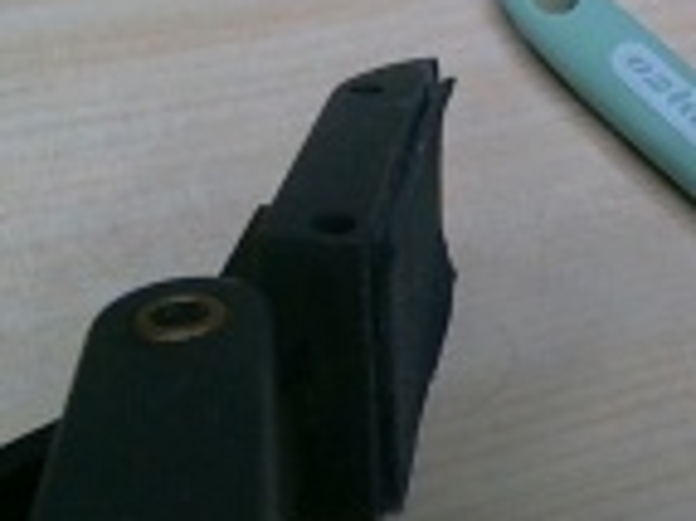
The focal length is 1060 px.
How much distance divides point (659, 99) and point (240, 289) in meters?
0.084

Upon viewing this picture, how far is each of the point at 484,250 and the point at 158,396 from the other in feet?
0.253

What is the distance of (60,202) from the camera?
0.463ft

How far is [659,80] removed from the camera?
143mm

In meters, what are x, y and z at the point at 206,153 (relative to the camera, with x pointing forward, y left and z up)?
(0.144, 0.018, 0.014)

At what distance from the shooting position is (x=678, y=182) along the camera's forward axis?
14.3 cm

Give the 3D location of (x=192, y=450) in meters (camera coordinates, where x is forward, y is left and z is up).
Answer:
(0.065, 0.008, -0.011)

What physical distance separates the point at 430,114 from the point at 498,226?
0.146 ft

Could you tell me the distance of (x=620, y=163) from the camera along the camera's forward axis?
0.146 meters

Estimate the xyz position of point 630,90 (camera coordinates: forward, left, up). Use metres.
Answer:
(0.143, -0.039, 0.024)

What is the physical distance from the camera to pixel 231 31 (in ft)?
0.498

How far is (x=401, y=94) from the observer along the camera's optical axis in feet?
0.332

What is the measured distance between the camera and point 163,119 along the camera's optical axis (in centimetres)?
14.6

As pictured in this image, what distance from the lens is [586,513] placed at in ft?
0.420

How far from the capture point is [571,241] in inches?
5.57

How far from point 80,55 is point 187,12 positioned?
0.015 meters
